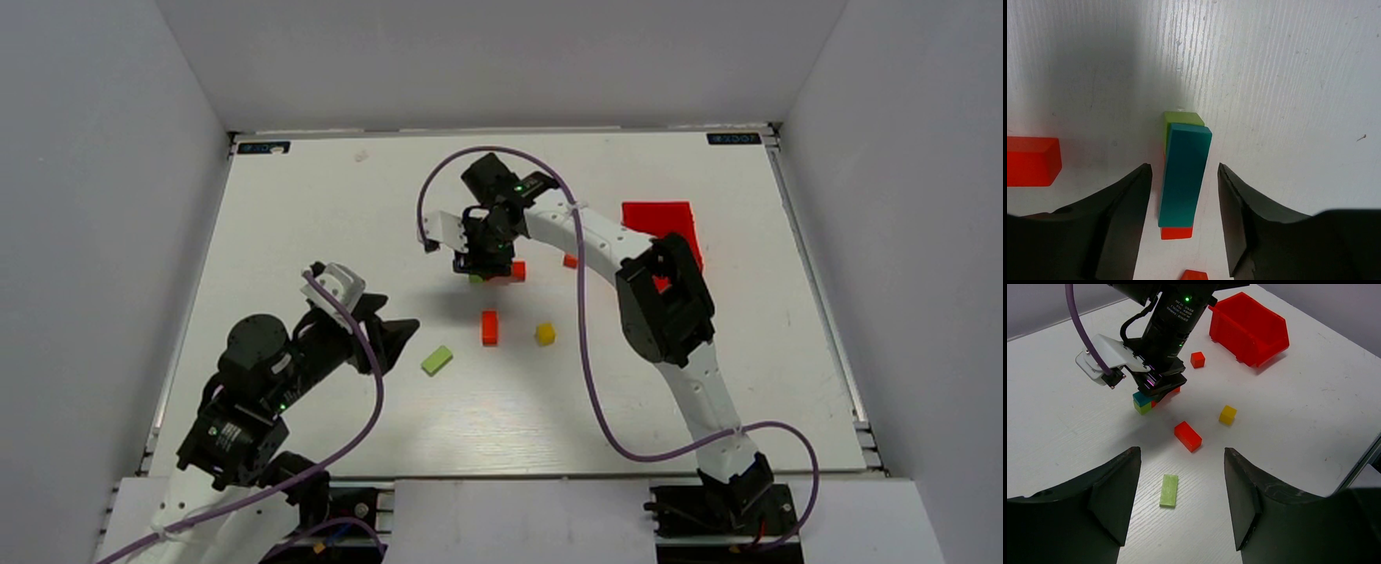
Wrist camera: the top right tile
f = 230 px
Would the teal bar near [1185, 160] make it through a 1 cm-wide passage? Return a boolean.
False

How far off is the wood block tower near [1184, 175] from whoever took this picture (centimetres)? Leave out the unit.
14.7

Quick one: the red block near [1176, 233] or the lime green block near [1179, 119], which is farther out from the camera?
red block

